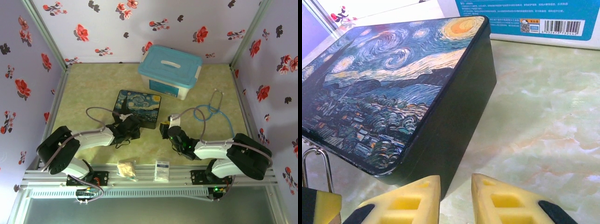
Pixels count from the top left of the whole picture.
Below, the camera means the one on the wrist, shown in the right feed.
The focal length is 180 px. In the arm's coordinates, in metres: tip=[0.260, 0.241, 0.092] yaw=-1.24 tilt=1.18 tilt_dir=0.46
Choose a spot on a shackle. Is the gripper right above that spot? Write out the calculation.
Shackle: pixel (316, 163)
Going straight down, the gripper lands at: (486, 216)
Error right in the image ≈ -0.230 m
Error up in the image ≈ 0.082 m
Image right, in the arm's axes = (cos(yaw), sin(yaw)) = (cos(-1.24), sin(-1.24)) = (0.325, -0.946)
Image up, in the arm's axes = (-sin(yaw), cos(yaw)) = (0.946, 0.325)
Move = error right · image right + error up · image up = -0.230 · (0.325, -0.946) + 0.082 · (0.946, 0.325) = (0.003, 0.244) m
New position = tip + move = (0.260, 0.241) + (0.003, 0.244) = (0.263, 0.485) m
Distance to move = √(0.003² + 0.244²) = 0.244 m
Lined up (within 0.02 m)? 0.244 ≥ 0.02, so no
